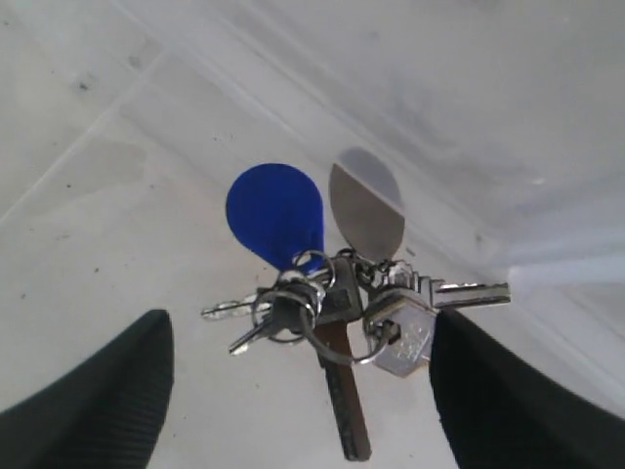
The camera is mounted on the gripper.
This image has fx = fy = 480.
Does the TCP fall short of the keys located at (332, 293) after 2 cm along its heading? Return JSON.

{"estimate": true}

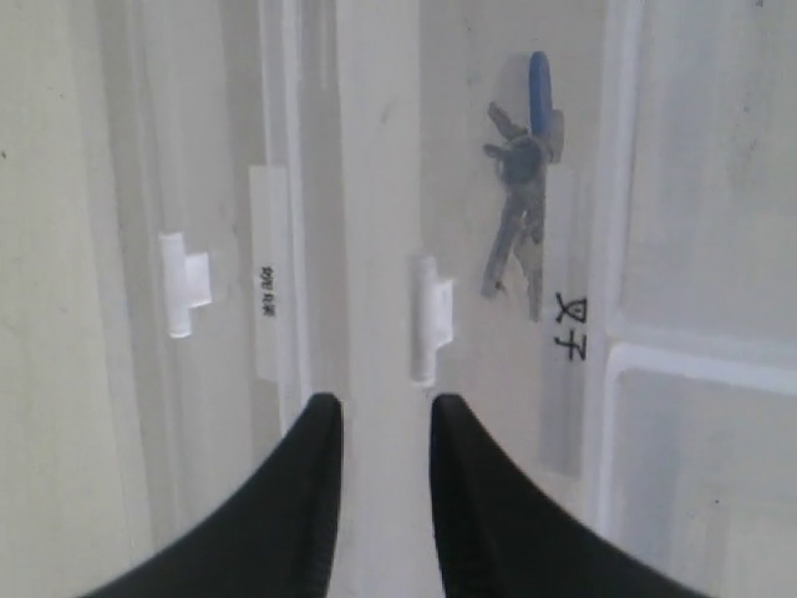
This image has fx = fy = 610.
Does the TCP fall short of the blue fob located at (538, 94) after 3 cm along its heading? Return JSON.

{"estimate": true}

